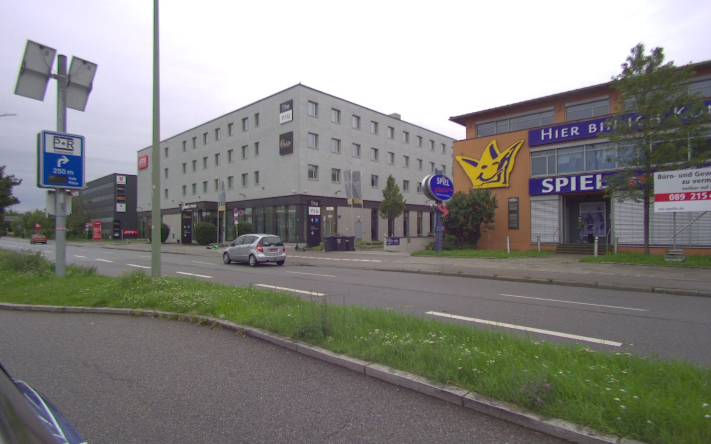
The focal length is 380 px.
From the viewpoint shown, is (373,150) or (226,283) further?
(373,150)

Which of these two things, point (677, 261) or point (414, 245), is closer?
point (677, 261)

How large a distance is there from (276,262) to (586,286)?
12.5 meters

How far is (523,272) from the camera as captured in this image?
13449 millimetres

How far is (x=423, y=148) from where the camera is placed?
174 feet

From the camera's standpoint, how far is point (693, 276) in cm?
1161

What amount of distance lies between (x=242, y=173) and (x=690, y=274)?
40.1m

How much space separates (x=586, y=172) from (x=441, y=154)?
3455 centimetres

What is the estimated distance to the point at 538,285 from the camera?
1144 cm

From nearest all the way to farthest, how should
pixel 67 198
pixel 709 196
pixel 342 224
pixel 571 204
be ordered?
pixel 709 196 → pixel 571 204 → pixel 342 224 → pixel 67 198

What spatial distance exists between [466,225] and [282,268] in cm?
1267

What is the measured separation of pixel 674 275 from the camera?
1171cm

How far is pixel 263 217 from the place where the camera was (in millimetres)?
40939

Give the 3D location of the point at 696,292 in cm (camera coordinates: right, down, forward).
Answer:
(852, 172, 963)

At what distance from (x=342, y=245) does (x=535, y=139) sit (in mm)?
14189

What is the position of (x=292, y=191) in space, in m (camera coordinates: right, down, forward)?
(-6.09, -2.82, 37.07)

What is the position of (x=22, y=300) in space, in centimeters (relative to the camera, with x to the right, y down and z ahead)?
(-669, 153, 761)

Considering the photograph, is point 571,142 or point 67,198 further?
point 67,198

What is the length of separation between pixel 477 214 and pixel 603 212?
7721 millimetres

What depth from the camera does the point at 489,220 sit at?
25.3m

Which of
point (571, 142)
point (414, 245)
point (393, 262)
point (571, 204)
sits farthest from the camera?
point (414, 245)

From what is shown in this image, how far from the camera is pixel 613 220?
23.8 metres

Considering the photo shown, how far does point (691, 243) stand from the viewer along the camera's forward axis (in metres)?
19.8
